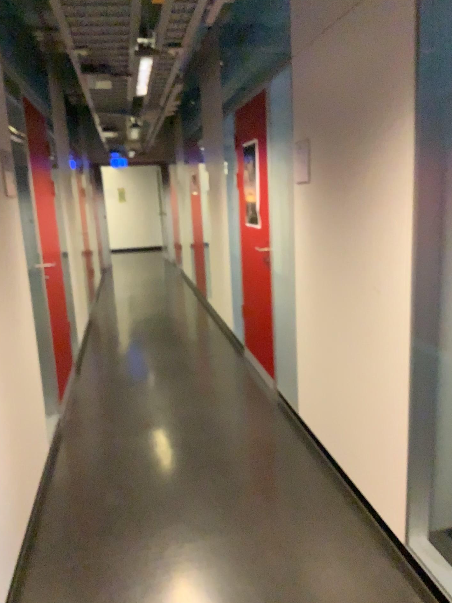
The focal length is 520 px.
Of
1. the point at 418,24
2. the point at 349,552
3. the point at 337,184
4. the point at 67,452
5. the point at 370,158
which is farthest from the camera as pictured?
the point at 67,452

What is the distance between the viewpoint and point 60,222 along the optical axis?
13.5ft

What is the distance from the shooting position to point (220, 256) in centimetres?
483

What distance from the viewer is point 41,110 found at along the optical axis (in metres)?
4.21

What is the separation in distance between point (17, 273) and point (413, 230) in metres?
1.77

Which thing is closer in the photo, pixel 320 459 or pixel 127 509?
pixel 127 509

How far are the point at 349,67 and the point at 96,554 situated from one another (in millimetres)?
2274

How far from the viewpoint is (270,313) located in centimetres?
371

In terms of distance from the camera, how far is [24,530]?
2.33 metres

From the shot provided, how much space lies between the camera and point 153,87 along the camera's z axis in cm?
385

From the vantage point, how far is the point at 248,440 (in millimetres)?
3120

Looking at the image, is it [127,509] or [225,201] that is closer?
[127,509]

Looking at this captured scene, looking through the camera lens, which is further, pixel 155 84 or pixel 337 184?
pixel 155 84

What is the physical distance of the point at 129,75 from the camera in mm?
3240

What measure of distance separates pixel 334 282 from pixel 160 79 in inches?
86.5

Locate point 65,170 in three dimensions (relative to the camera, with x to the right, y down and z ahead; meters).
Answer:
(-1.37, -1.12, 4.38)

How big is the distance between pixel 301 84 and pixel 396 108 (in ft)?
3.02

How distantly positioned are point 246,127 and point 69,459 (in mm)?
2690

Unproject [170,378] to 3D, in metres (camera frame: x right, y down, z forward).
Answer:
(-0.45, 0.62, 4.20)

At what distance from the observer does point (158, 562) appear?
2121 millimetres

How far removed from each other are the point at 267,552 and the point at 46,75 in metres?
4.02

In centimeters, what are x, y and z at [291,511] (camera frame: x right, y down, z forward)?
(31, 98, 241)

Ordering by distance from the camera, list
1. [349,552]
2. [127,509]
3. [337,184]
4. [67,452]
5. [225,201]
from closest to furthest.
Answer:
[349,552]
[337,184]
[127,509]
[67,452]
[225,201]
